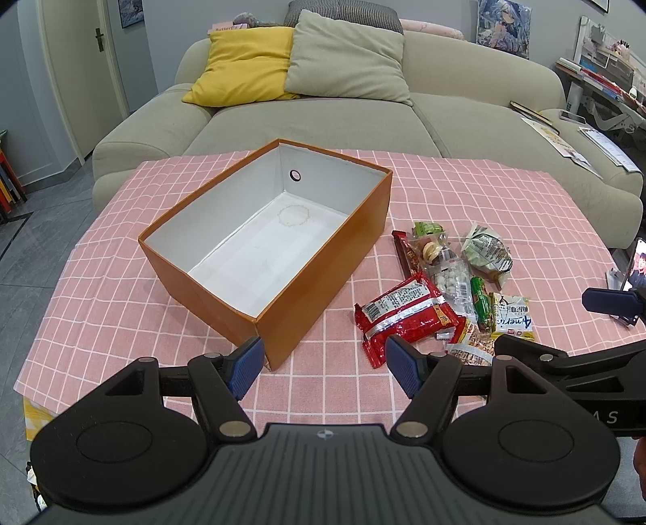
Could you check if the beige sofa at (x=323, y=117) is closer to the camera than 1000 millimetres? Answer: yes
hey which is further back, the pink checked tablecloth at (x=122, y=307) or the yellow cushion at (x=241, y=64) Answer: the yellow cushion
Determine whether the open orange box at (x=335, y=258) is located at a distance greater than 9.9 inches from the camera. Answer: yes
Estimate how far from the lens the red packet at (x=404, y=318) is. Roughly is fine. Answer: 35 centimetres
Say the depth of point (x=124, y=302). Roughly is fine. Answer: 39 centimetres
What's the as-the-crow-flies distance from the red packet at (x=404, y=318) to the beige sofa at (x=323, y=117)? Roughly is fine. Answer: 68 centimetres
